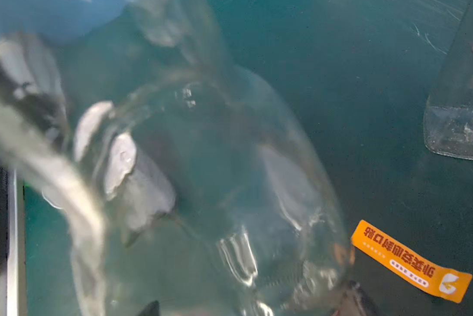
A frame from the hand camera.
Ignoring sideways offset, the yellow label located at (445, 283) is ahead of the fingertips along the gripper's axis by 7.7 centimeters.
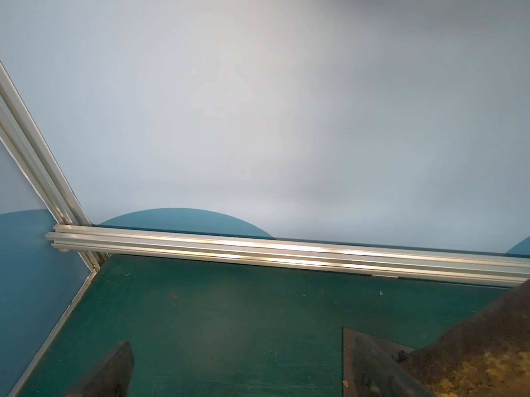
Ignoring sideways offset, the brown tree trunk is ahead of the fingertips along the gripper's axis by 2.8 centimeters.
